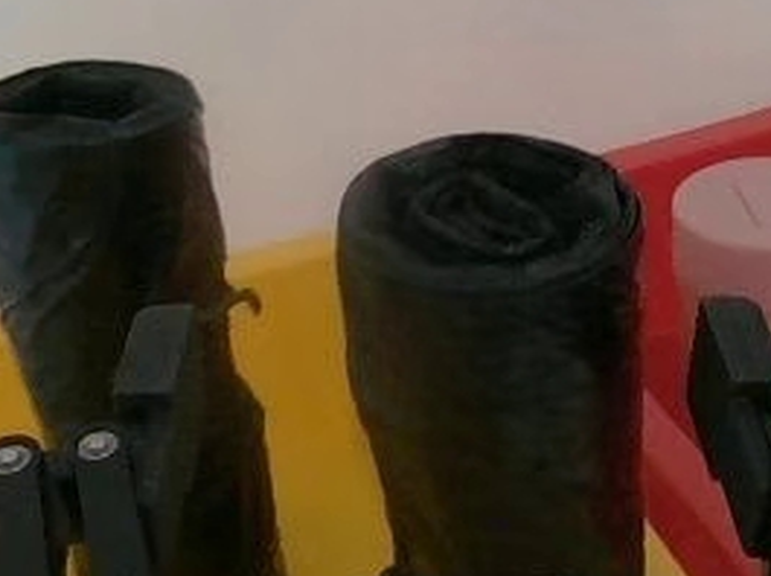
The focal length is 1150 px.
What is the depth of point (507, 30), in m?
0.443
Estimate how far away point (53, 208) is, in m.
0.225
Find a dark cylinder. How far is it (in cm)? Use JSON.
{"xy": [484, 245], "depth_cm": 16.9}
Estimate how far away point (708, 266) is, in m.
0.330
